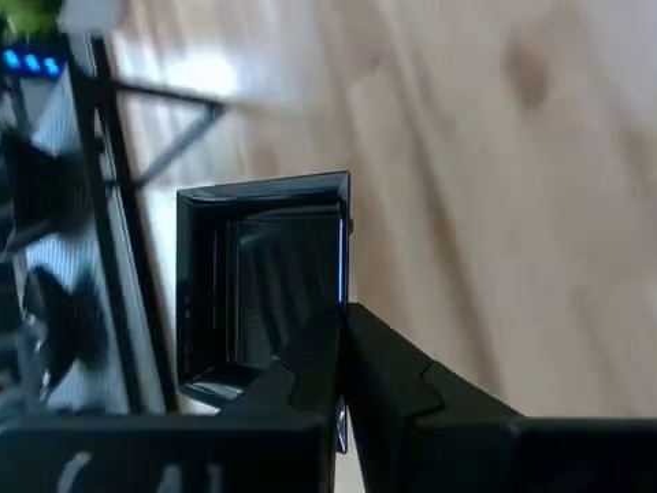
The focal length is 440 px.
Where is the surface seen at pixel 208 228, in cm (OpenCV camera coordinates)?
(-3.8, -0.6, 13.7)

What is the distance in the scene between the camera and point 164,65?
19.73 inches

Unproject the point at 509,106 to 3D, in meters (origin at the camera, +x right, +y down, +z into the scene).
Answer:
(0.097, -0.075, 0.241)

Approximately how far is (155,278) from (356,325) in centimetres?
51.9

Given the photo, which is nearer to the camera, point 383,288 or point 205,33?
point 383,288

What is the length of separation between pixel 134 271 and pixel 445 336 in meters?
0.427

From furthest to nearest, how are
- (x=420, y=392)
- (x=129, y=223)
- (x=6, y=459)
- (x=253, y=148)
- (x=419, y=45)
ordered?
(x=129, y=223) → (x=253, y=148) → (x=419, y=45) → (x=420, y=392) → (x=6, y=459)

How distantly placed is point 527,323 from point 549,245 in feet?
0.143

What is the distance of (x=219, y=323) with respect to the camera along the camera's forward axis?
0.139m

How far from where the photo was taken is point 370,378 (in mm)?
77

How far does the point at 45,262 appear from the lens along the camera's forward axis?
14.79 inches

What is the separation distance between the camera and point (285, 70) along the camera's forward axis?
36.1 cm

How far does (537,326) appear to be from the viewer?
0.239 m

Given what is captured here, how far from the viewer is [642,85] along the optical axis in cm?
20.2

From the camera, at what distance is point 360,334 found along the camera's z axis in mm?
87

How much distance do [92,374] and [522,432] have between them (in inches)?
14.65

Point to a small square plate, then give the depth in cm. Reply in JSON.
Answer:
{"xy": [262, 280], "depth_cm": 13.3}
